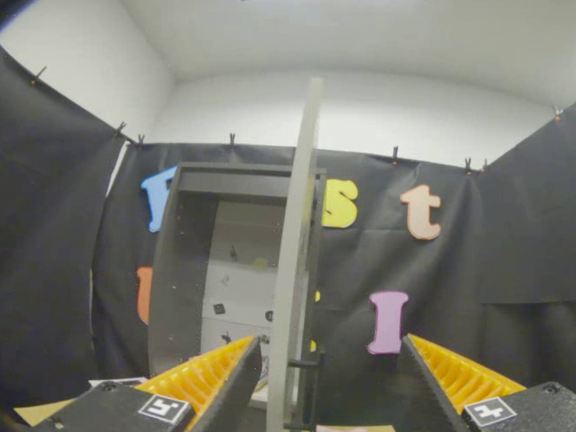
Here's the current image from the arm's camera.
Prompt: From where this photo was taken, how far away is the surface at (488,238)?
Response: about 91.8 cm

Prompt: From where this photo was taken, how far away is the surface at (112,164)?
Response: about 121.5 cm

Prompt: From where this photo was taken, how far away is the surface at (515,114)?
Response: about 138.9 cm

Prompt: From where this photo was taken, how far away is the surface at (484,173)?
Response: about 100.9 cm

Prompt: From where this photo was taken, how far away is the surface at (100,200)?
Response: about 115.4 cm

